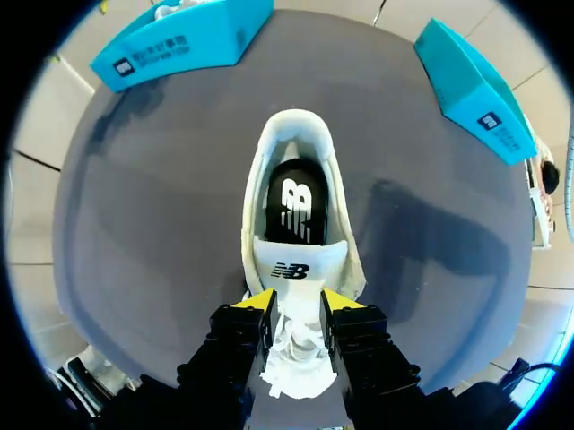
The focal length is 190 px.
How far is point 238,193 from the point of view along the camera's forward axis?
8.42 inches

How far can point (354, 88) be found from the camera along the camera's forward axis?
24.2 centimetres

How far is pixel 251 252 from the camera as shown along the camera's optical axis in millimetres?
117

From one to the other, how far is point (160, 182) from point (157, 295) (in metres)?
0.158

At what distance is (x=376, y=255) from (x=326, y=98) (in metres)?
0.232

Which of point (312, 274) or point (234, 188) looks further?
point (234, 188)

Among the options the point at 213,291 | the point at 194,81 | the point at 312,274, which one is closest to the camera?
the point at 312,274

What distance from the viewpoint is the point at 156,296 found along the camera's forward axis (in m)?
0.192

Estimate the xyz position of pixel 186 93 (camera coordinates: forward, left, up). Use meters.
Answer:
(0.220, 0.188, 0.212)

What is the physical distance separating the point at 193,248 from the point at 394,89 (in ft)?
1.355

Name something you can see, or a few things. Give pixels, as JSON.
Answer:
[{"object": "shoe tongue", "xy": [290, 268]}, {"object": "black insole", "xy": [293, 210]}]

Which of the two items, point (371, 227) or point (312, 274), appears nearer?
point (312, 274)

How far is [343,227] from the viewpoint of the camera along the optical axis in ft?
0.419

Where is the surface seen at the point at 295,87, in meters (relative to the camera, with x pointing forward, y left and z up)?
(0.234, 0.006, 0.201)

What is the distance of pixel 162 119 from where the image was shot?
0.701 ft

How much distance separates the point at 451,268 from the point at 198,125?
449 mm

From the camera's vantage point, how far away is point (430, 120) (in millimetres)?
252

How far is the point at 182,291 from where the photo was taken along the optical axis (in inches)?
7.76
